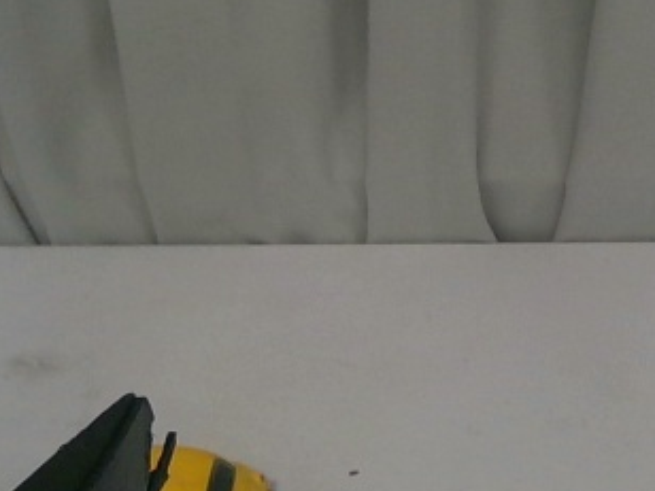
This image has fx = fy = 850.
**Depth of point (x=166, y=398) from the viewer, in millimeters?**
475 mm

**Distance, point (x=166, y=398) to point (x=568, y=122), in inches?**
11.1 in

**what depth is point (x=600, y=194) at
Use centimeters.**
53.0 cm

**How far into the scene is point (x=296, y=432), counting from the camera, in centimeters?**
44.7 cm

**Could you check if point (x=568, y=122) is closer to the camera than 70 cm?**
yes

